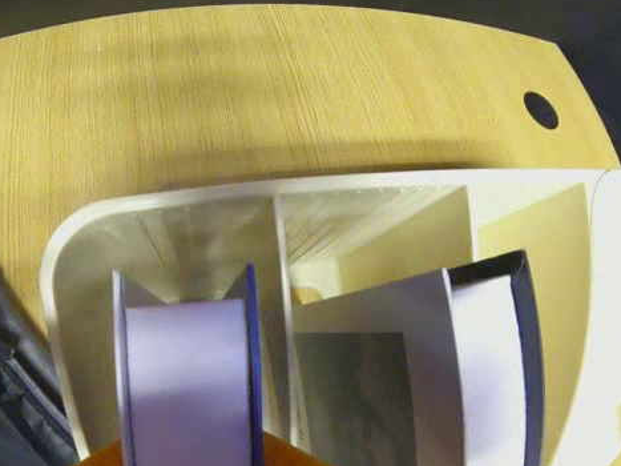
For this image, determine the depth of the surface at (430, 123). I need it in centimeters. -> 39.0 cm
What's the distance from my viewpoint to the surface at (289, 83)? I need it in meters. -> 0.366 m
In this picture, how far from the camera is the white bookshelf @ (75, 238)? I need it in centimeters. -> 12.5 cm
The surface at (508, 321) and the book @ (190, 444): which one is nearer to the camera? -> the book @ (190, 444)
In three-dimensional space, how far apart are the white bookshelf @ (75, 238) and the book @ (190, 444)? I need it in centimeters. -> 8.4 cm
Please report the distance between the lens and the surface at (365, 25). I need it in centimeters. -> 41.3 cm
